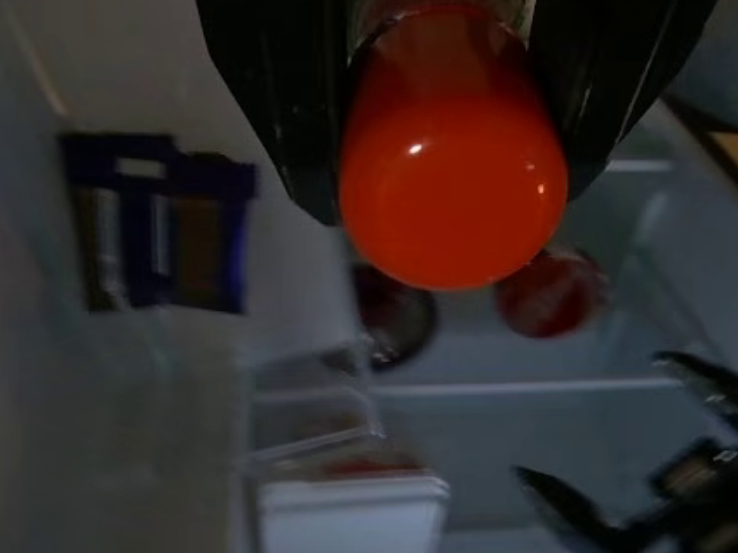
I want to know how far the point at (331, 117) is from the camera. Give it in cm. I'd estimate 7.5 cm.
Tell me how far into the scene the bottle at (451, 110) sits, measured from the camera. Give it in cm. I'd estimate 7.2 cm.
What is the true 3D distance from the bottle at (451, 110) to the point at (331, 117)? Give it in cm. Straight line: 1.3 cm.
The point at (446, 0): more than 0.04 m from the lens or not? Yes
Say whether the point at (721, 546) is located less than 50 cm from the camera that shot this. Yes
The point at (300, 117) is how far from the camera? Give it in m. Around 0.075 m.
